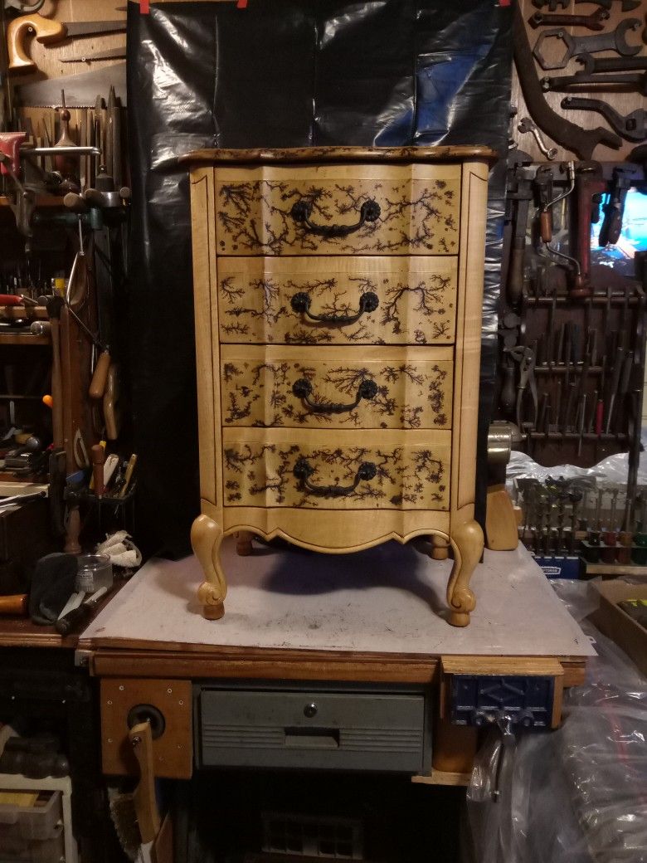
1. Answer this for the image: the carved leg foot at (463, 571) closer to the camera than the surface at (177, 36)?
Yes.
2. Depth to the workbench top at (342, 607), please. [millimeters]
Approx. 1321 millimeters.
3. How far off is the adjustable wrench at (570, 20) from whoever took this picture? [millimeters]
Approx. 1561 millimeters.
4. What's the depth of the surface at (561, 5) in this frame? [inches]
Approx. 61.6 inches.
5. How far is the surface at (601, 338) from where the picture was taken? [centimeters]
Approx. 164.7 centimeters.
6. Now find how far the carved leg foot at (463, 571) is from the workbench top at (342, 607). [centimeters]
Approx. 21.0 centimeters.
